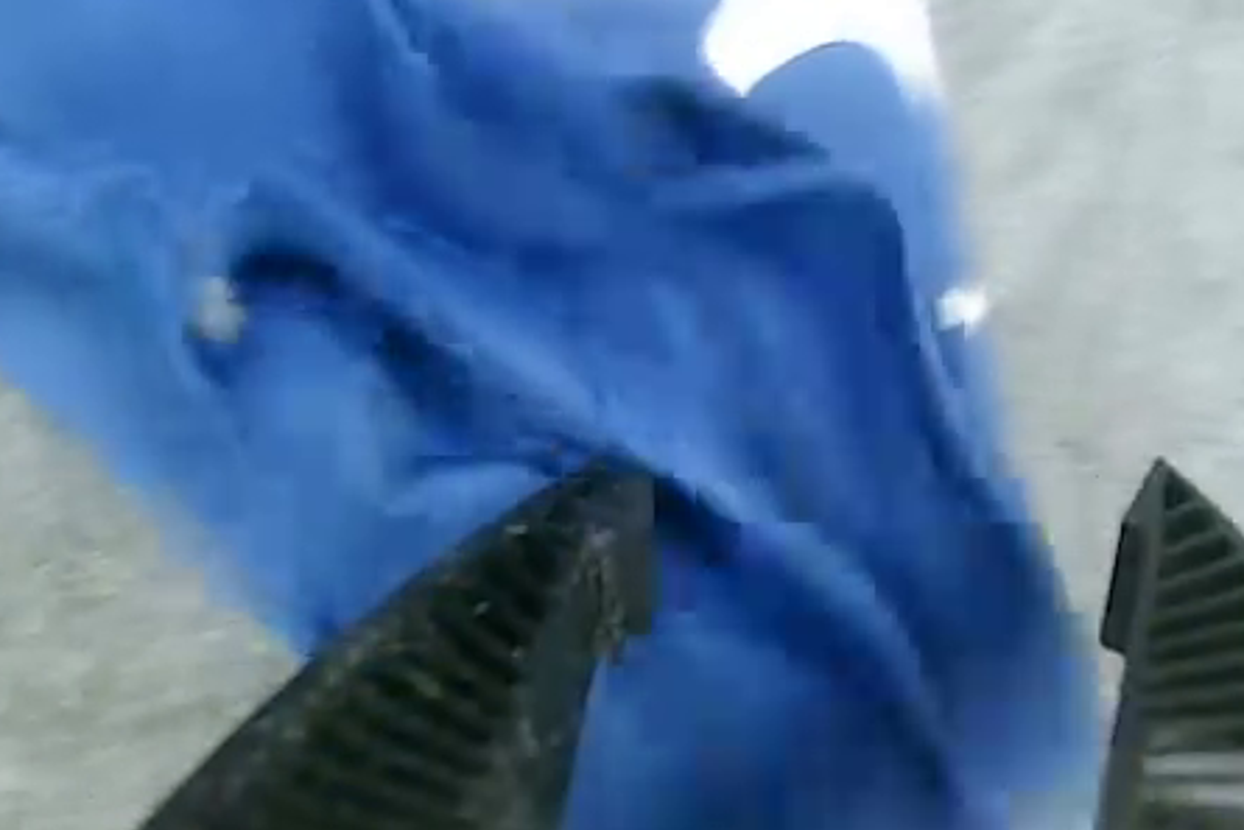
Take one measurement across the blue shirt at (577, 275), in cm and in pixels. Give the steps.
Physical span ≈ 11.8 cm
Edge pixels: (47, 405), (954, 184)
Apparent span = √((954 - 47)² + (405 - 184)²) = 934 px
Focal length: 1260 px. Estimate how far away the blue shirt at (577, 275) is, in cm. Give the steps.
Distance from the camera = focal length × physical span / apparent span = 1260 × 11.8 / 934 = 15.9 cm
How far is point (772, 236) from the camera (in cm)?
15.8
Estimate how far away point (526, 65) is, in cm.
14.6
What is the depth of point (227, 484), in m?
0.15
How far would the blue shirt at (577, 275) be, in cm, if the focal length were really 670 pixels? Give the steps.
Distance from the camera = focal length × physical span / apparent span = 670 × 11.8 / 934 = 8.5 cm
